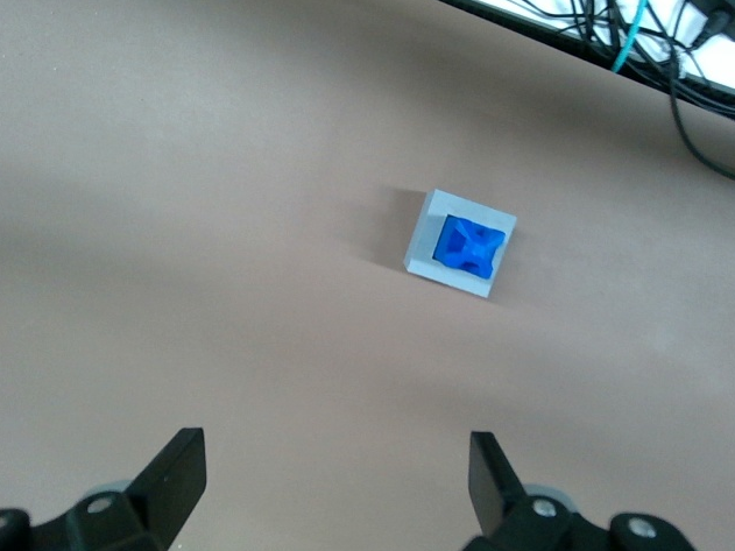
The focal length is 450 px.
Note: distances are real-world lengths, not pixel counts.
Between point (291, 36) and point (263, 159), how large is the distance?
0.468 feet

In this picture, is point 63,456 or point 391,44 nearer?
point 391,44

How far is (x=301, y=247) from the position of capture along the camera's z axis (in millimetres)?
548

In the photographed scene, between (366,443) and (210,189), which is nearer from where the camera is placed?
(210,189)

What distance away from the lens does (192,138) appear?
0.530 metres

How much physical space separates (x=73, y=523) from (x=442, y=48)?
1.798 ft

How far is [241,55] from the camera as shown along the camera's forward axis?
0.517 meters

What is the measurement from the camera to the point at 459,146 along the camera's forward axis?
1.745ft

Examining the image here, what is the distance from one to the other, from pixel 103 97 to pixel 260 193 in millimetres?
212

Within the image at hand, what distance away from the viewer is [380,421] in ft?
1.890

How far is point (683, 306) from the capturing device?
558 mm

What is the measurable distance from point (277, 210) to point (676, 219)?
48.8cm

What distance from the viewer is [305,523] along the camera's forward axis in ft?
1.949

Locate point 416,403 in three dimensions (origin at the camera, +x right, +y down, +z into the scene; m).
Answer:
(0.062, 0.164, 0.573)

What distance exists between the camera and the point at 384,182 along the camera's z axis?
53.8cm

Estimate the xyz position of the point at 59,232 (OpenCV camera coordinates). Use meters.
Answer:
(-0.373, -0.052, 0.544)

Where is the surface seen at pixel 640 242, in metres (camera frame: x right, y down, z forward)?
(0.337, -0.040, 0.547)

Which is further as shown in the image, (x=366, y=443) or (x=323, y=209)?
(x=366, y=443)

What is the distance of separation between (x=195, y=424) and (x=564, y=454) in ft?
1.581

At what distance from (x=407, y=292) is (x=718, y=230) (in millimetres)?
393

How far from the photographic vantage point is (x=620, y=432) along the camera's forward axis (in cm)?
57.9
